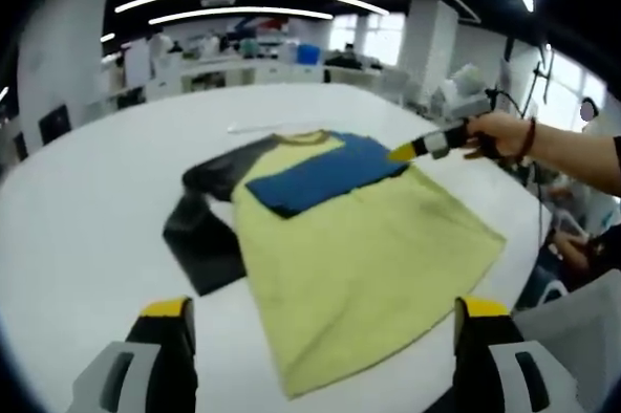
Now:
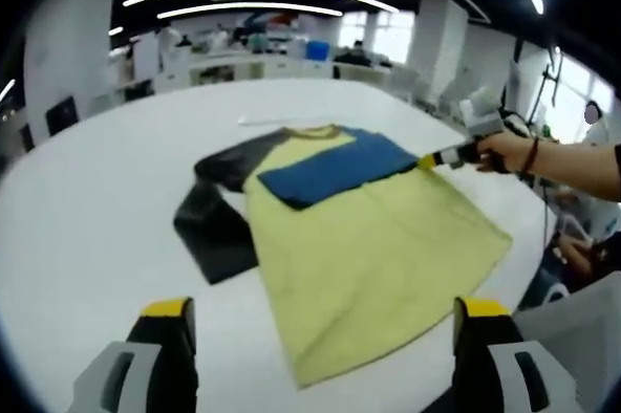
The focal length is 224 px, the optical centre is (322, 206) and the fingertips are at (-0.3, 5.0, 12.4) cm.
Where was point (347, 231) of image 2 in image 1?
[337, 238]
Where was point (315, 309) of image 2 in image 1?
[305, 318]
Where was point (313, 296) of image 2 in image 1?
[302, 304]
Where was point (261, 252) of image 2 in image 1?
[249, 262]
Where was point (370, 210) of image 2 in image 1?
[360, 215]
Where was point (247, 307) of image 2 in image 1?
[236, 317]
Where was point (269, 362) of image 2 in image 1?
[260, 370]
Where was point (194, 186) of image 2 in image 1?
[183, 196]
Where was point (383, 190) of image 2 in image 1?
[373, 195]
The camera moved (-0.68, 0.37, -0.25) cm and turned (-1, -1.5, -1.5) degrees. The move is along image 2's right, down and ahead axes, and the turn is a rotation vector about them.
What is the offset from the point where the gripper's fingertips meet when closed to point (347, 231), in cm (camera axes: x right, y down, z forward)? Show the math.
Match in image 1: (337, 238)
Lens distortion: small
Without the rotation = (337, 238) rotated by (1, 1.5, 1.5) degrees = (342, 235)
Disparity in x = 342 − 347 = -5 px, too small to triangulate
Depth by eye ≈ 25.7 cm
Right of the camera = (x − centre x) × depth / focal length = (347 − 322) × 25.7 / 224 = 2.9 cm
Down from the camera = (y − centre y) × depth / focal length = (231 − 206) × 25.7 / 224 = 2.9 cm
From the fingertips = (right, down, depth) − fingertips = (2.9, 2.9, 25.7) − (-0.3, 5.0, 12.4) = (3.2, -2.1, 13.3) cm
Between the fingers? no
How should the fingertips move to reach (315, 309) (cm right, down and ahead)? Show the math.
Match in image 1: (305, 318)
Lens distortion: small
Without the rotation = (305, 318) rotated by (1, 1.5, 1.5) degrees = (308, 313)
Disparity in x = 308 − 315 = -7 px, too small to triangulate
Depth by eye ≈ 18.1 cm
Right of the camera ≈ -0.6 cm
Down from the camera ≈ 9.1 cm
From the fingertips = (right, down, depth) − fingertips = (-0.6, 9.1, 18.1) − (-0.3, 5.0, 12.4) = (-0.3, 4.1, 5.7) cm
Between the fingers? no
